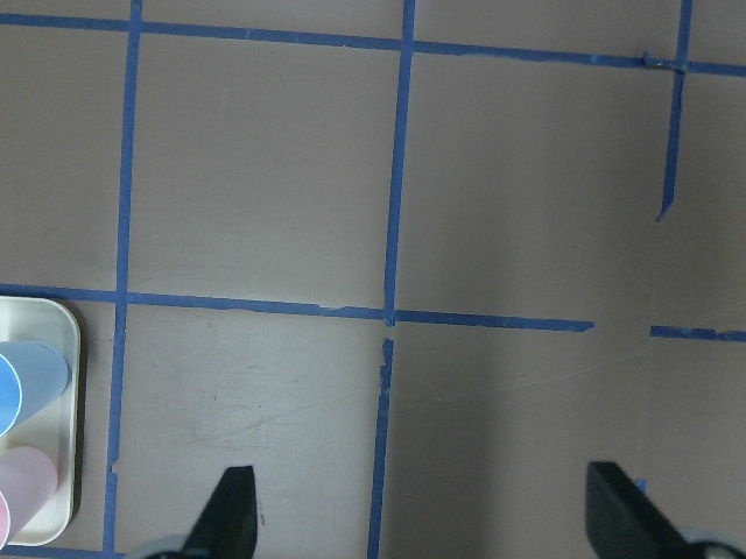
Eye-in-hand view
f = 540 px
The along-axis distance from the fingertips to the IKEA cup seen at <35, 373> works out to 257mm.
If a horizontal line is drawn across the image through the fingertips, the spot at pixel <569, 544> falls below it.
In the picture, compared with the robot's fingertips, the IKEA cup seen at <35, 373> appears higher.
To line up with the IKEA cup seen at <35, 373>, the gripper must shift left.
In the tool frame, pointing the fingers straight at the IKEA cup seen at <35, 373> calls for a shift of 282mm to the left and 44mm down.
